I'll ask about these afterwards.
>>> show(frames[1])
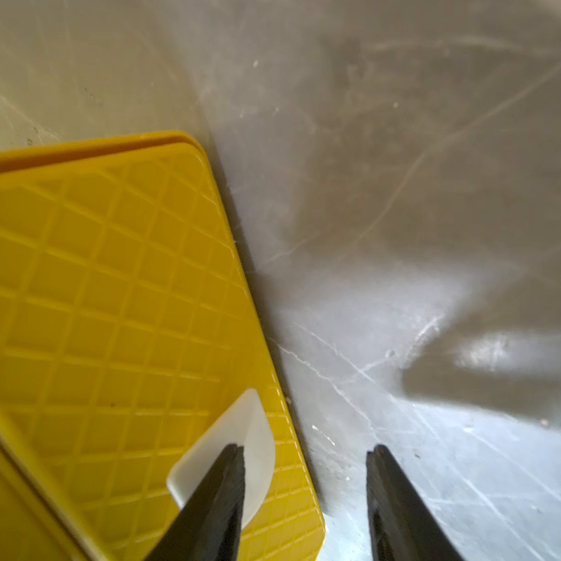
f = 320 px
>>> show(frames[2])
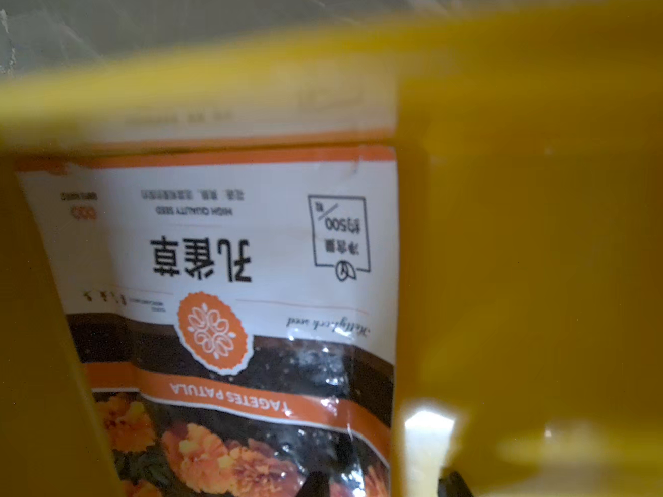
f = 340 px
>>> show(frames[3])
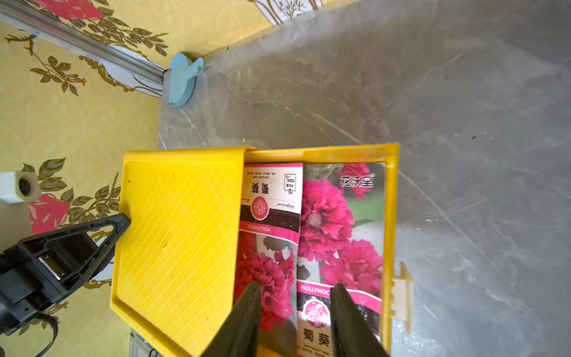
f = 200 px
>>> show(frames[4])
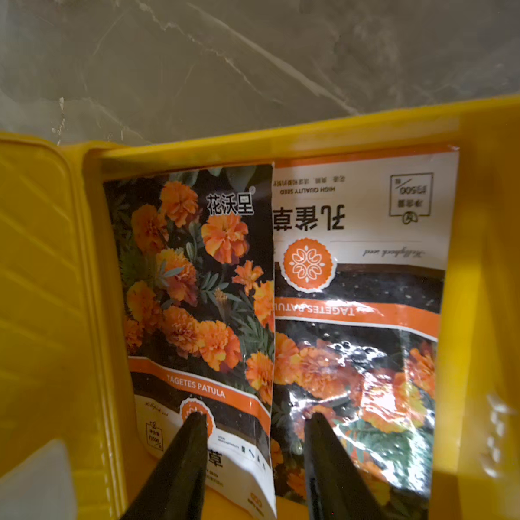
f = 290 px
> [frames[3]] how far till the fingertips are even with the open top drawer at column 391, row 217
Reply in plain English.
The open top drawer at column 391, row 217 lies ahead of the gripper tips, along the gripper axis, by 67 mm.
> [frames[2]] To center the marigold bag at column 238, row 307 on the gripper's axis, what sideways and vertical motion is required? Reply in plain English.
You point straight at the marigold bag at column 238, row 307 after moving 39 mm left and 42 mm up.
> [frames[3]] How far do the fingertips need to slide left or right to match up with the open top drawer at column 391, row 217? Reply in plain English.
To line the gripper up with the open top drawer at column 391, row 217, it needs to move 78 mm right.
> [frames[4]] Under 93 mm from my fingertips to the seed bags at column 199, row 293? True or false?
True
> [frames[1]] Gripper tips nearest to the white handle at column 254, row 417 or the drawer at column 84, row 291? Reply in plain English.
Of the white handle at column 254, row 417 and the drawer at column 84, row 291, the one closer to the gripper's fingertips is the white handle.
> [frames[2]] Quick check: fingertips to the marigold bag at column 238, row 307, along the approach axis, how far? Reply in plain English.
Only counting the approach direction, the marigold bag at column 238, row 307 is forward of the fingertip plane by 22 mm.
